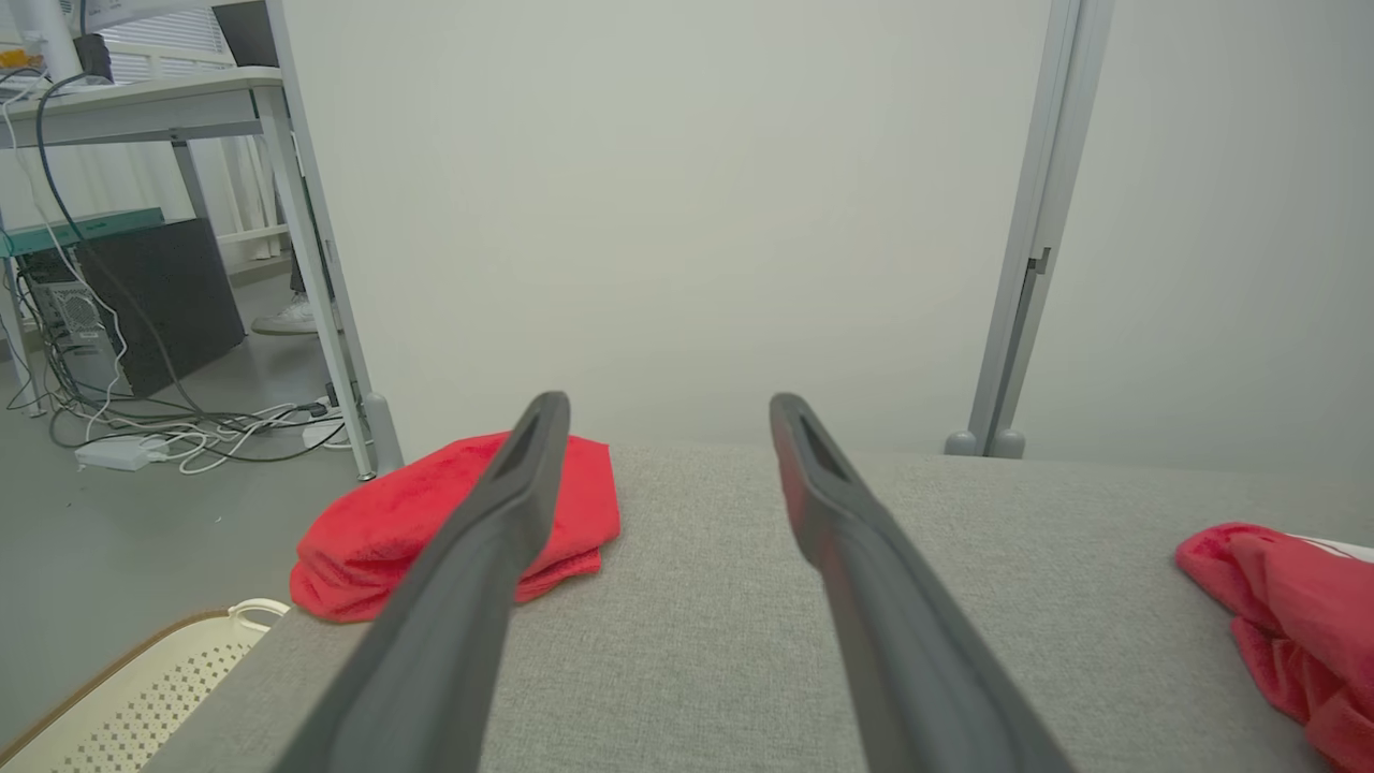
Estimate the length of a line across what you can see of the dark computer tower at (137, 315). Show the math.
Real size ≈ 44.9 cm
Opposite edges: (113, 236), (160, 387)
Size in the image = √((160 - 113)² + (387 - 236)²) = 158 px
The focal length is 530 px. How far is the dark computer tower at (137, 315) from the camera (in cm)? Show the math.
Depth = focal length · real size / size in the image = 530 · 44.9 / 158 = 150.6 cm
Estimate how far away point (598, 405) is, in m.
0.841
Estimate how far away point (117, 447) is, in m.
1.187
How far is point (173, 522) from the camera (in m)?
0.977
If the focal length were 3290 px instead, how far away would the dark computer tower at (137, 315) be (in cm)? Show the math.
Depth = focal length · real size / size in the image = 3290 · 44.9 / 158 = 934.9 cm
